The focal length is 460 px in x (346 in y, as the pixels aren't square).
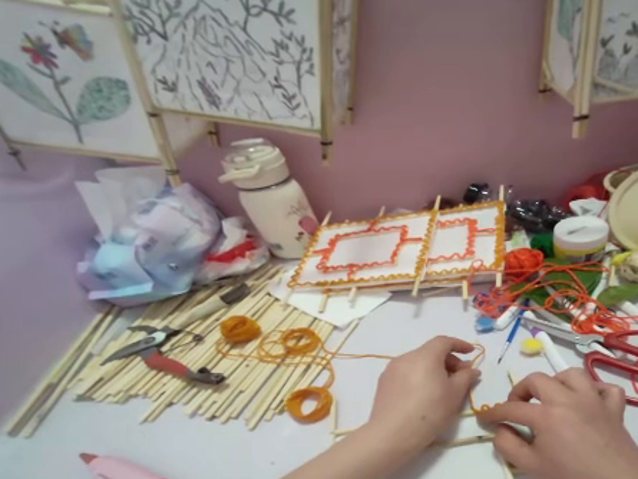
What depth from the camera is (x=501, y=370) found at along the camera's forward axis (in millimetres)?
365

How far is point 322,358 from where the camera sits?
448 mm

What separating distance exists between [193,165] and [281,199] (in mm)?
134

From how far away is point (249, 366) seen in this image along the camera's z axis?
466 millimetres

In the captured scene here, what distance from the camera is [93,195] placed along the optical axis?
59.5 centimetres

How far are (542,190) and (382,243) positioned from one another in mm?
232

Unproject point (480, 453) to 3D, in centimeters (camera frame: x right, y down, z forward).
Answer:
(11.6, 20.8, 28.9)

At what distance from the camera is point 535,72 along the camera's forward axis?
55.8cm

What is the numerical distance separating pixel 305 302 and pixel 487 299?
8.24 inches

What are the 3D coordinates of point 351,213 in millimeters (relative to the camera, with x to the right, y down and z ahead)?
(50, -45, 711)

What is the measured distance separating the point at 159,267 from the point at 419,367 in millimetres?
388

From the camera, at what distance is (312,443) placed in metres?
0.350

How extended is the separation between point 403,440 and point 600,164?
1.713 feet

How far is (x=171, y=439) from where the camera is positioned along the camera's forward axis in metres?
0.406

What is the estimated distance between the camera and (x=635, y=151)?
55.7 centimetres

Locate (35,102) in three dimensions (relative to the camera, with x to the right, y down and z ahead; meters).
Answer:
(-0.237, -0.142, 0.534)

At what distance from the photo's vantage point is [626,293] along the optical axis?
414mm
